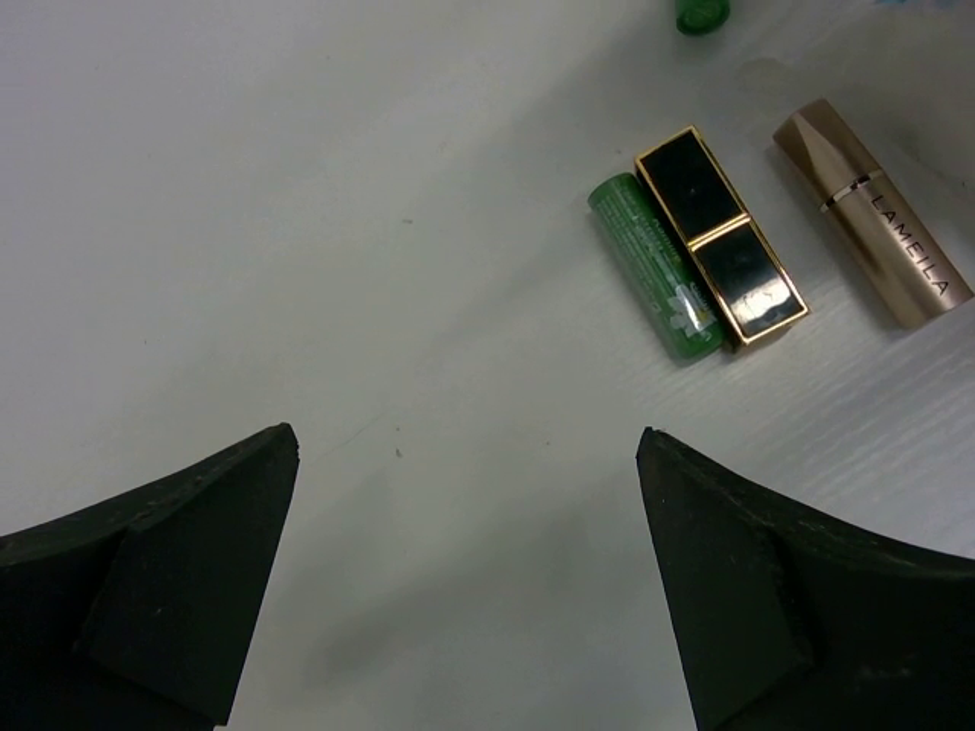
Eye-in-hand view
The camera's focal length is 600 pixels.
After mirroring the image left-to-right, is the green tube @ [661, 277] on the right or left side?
left
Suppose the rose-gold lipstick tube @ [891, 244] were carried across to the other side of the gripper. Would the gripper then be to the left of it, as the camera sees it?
no
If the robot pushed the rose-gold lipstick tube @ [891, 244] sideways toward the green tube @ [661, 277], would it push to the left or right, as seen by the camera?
left
